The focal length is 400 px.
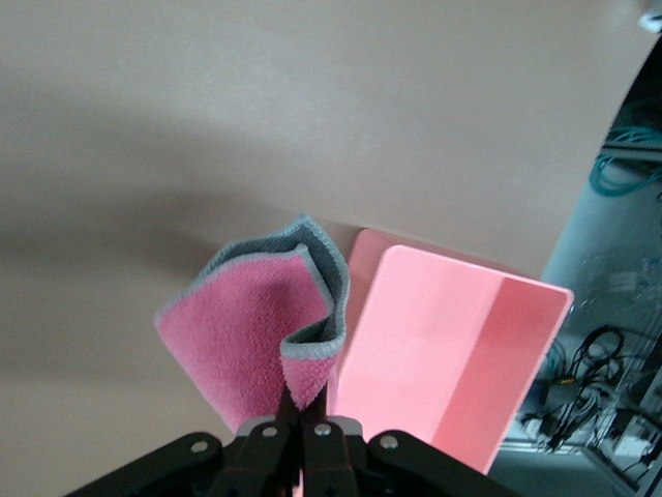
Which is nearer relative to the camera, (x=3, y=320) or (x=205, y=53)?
(x=205, y=53)

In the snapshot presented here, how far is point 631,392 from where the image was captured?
1702mm

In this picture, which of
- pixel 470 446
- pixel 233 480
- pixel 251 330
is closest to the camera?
pixel 233 480

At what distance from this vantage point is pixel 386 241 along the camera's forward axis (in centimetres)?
38.8

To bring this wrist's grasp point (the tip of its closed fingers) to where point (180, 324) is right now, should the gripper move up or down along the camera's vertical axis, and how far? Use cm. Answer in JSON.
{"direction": "up", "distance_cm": 2.6}

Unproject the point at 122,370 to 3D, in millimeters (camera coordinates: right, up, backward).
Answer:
(-236, -134, -445)

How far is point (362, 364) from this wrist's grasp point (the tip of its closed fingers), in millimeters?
374

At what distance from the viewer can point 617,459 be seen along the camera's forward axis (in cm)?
184.3

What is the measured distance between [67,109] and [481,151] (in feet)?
1.421

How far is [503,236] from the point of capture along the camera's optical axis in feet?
1.711

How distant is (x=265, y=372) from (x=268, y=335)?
0.015m

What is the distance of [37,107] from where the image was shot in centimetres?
35.1

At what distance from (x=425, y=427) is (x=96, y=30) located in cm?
61.7

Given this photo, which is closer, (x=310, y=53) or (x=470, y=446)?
(x=310, y=53)

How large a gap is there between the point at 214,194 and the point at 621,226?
5.001 feet

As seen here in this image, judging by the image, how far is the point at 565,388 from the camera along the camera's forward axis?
155.3cm

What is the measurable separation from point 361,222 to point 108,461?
416 millimetres

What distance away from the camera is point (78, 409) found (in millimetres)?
445

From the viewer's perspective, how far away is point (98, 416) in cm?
45.4

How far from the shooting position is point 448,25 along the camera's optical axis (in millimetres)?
421

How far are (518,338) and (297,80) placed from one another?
397 mm

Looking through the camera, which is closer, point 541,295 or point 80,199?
point 80,199

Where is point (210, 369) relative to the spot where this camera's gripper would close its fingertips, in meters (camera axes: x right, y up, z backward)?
(-0.043, 0.008, -0.011)

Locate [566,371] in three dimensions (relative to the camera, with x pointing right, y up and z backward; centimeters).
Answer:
(92.2, -47.9, -157.1)

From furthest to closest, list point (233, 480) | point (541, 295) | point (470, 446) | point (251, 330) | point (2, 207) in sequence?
point (470, 446), point (541, 295), point (2, 207), point (251, 330), point (233, 480)

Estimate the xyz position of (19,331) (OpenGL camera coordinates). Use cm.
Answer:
(-32.0, -8.3, -40.4)

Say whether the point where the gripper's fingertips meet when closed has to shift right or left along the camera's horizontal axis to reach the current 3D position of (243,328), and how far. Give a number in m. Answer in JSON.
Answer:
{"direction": "left", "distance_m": 0.028}
